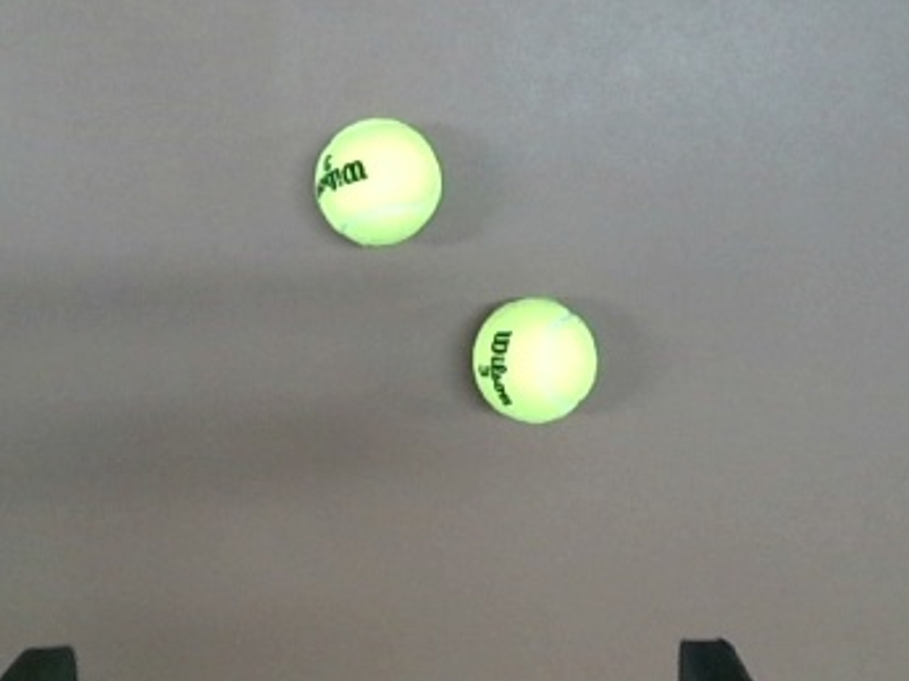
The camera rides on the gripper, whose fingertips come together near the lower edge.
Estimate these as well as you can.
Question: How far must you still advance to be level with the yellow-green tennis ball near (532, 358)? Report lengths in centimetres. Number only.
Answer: 37.3

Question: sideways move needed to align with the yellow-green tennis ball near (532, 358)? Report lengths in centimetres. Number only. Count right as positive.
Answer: 5.9

